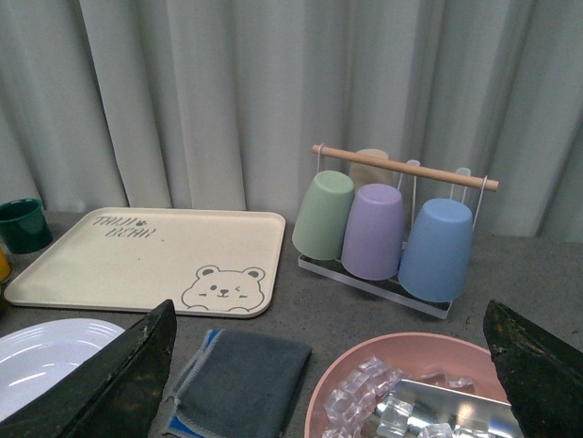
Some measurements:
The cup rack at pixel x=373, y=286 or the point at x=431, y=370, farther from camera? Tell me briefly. I'd go with the cup rack at pixel x=373, y=286.
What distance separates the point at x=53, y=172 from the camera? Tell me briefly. Approximately 726 millimetres.
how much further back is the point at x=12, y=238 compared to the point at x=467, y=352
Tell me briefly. 289 millimetres.
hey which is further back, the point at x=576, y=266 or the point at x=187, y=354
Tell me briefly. My answer is the point at x=576, y=266.
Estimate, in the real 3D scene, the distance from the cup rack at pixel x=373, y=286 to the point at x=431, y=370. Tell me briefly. They're about 193 millimetres apart.
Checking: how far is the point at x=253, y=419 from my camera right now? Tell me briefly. Roughly 351 millimetres.
